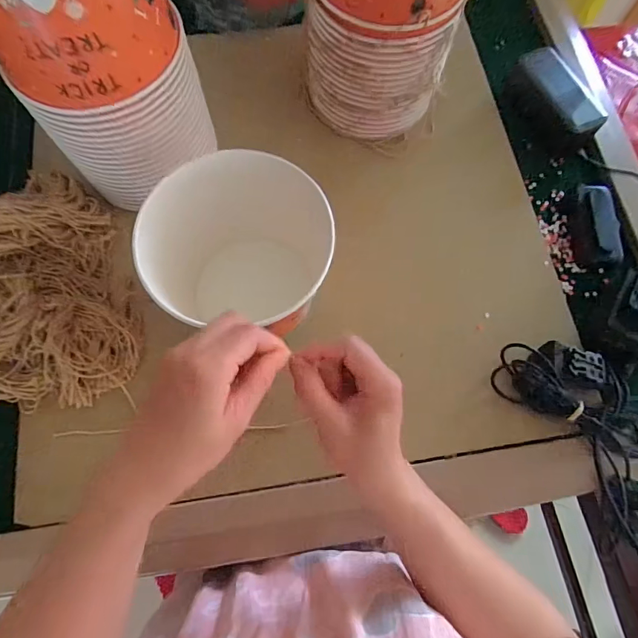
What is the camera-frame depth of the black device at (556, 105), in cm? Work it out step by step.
Edge pixels: (518, 59), (588, 143)
True size across the view ≈ 13.9 cm
Size in pixels = √((588 − 518)² + (143 − 59)²) = 109 px
Focal length ≈ 420 px
Depth = focal length × true size ÷ size in pixels = 420 × 13.9 ÷ 109 = 53.6 cm
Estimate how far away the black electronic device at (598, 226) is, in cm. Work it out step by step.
Edge pixels: (588, 185), (599, 267)
True size across the view ≈ 9.9 cm
Size in pixels = √((599 − 588)² + (267 − 185)²) = 83 px
Depth = focal length × true size ÷ size in pixels = 420 × 9.9 ÷ 83 = 50.1 cm
